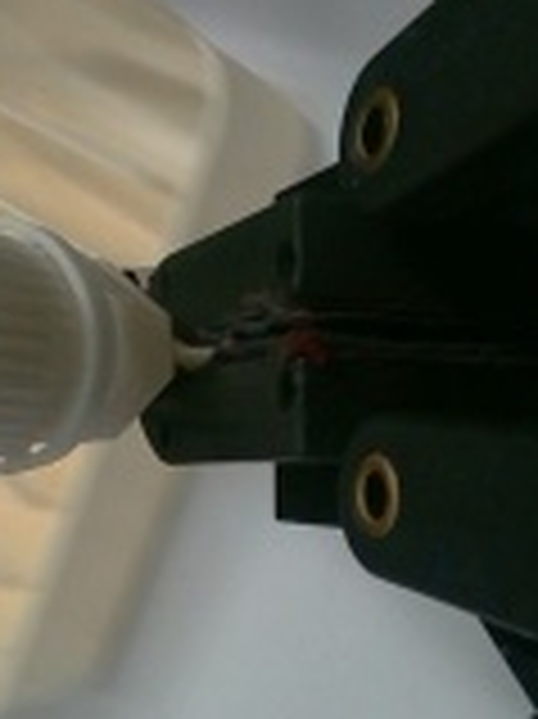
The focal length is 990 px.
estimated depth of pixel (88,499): 0.282 m.
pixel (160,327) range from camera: 0.101 m.
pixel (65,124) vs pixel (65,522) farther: Pixel (65,124).
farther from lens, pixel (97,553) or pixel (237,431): Pixel (97,553).
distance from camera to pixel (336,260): 0.081 m.
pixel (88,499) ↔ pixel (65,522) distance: 0.009 m.
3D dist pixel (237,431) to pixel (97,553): 0.217 m.
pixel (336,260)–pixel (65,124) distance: 0.286 m.
